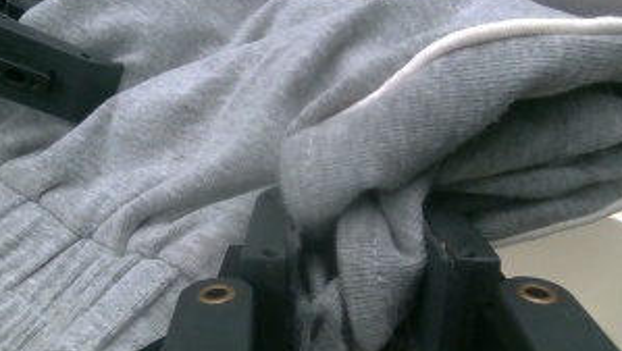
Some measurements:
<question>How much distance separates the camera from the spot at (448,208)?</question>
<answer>0.088 meters</answer>
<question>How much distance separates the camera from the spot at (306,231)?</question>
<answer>0.089 meters</answer>
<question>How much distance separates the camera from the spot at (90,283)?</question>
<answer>0.113 meters</answer>
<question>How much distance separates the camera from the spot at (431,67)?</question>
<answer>0.075 meters</answer>
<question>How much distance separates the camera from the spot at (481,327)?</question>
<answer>0.071 meters</answer>
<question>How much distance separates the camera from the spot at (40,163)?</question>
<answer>0.146 meters</answer>
